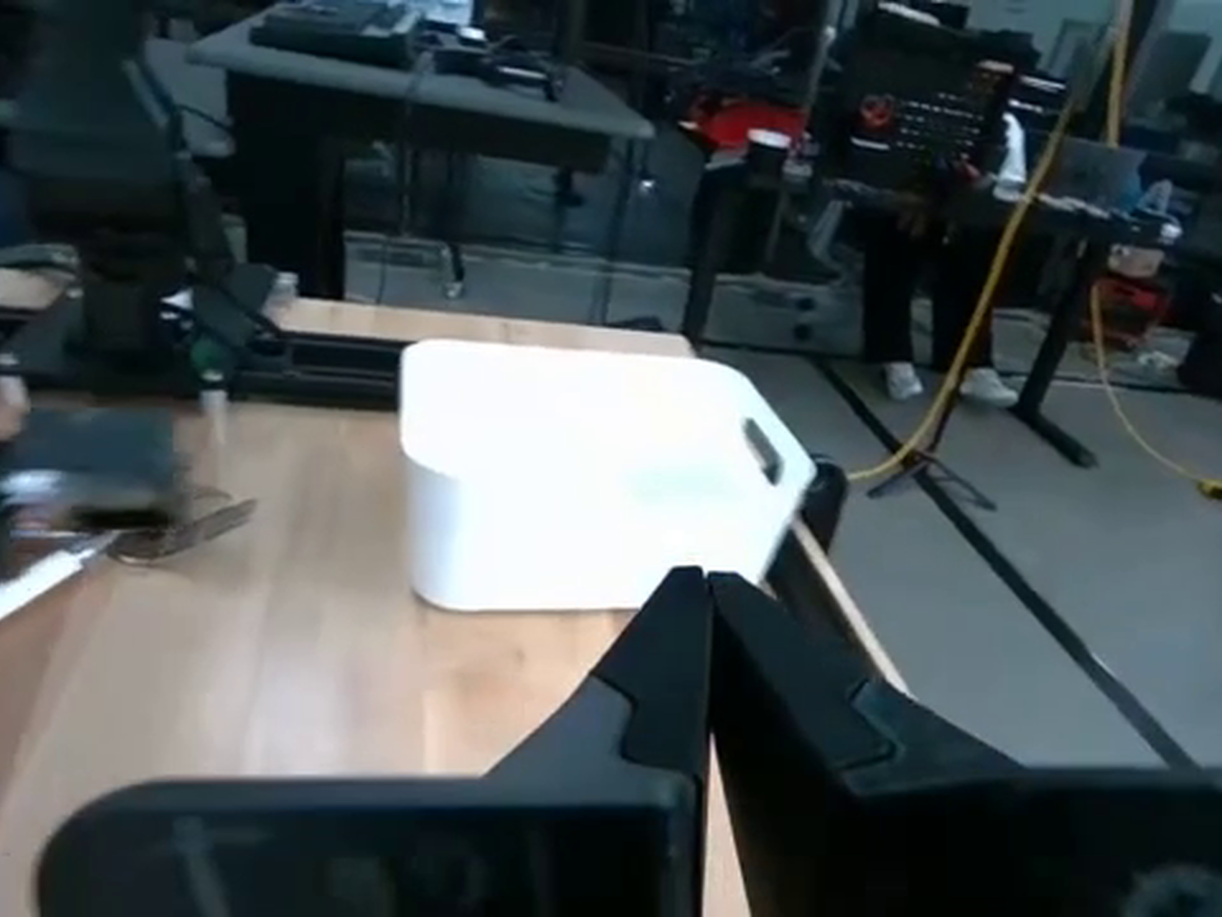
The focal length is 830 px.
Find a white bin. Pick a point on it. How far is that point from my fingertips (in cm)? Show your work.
Where the fingertips would meet: at (715, 600), depth: about 10.9 cm
White bin: at (538, 538), depth: about 36.6 cm
Ahead = object depth - fingertip depth = 36.6 - 10.9 = 25.7 cm
Right of the fingertips: about -5.4 cm
Down from the fingertips: about 1.7 cm
Distance = sqrt(ahead^2 + right^2 + down^2) = sqrt(25.7^2 + (-5.4)^2 + 1.7^2) = 26.3 cm
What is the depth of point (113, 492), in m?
0.206
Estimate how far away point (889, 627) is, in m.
1.874
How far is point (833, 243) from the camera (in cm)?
350.5
